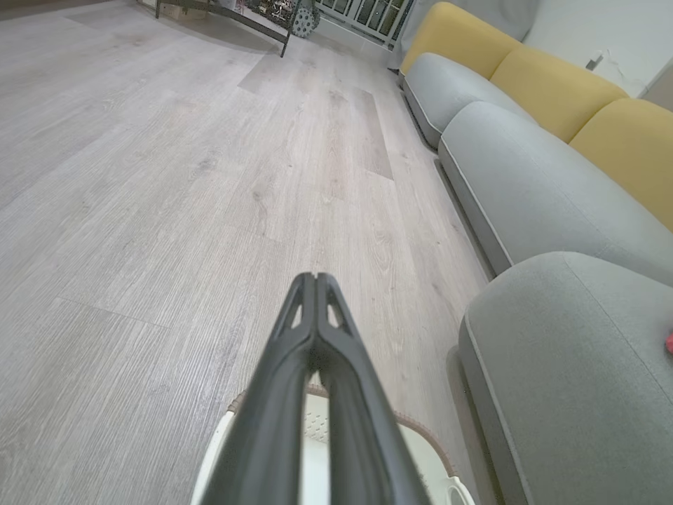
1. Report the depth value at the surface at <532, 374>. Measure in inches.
21.5 inches
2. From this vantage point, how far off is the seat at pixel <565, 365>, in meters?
0.505 meters
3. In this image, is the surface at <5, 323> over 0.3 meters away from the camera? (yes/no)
yes
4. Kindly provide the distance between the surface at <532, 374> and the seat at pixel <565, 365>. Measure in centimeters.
5.6 centimeters
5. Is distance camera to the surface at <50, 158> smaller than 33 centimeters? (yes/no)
no
